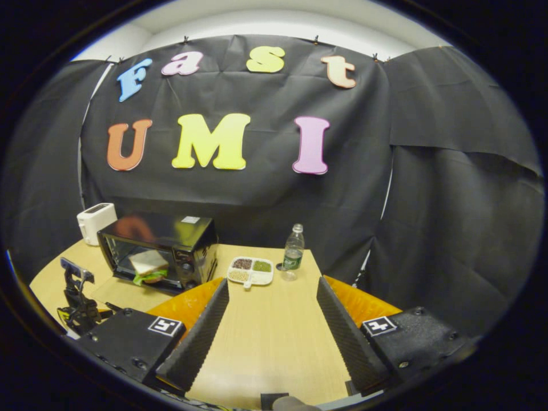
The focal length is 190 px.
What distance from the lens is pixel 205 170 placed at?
74.9cm

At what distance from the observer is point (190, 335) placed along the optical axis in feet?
0.200

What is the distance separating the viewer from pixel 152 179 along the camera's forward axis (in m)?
0.707

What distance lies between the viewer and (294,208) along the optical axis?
82.2 cm

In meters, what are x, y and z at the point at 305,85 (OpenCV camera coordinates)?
(0.150, -0.633, 0.670)

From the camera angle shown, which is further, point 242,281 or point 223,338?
point 242,281

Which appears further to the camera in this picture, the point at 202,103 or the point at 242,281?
the point at 202,103

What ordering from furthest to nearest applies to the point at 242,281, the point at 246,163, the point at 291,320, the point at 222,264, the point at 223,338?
the point at 246,163, the point at 222,264, the point at 242,281, the point at 291,320, the point at 223,338

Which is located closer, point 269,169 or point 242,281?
point 242,281

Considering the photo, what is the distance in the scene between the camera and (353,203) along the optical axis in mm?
831

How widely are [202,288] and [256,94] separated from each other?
0.849 meters

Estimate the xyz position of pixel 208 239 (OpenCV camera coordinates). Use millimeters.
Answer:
(-199, 117, 526)

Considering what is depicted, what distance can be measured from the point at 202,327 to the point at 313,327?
1.390ft

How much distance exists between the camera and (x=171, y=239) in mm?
413

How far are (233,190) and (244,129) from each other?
0.307 meters

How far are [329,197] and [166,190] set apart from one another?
74.8 cm

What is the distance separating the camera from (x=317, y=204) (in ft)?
2.708

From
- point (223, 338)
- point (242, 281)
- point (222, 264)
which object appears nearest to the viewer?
point (223, 338)

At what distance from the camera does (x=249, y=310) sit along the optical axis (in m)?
0.417

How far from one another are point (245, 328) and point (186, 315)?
0.381 m

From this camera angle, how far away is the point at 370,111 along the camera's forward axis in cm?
71.3

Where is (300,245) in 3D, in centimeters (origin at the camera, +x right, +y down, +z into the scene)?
(8.1, 13.8, 54.2)

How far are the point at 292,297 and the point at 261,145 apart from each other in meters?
0.660
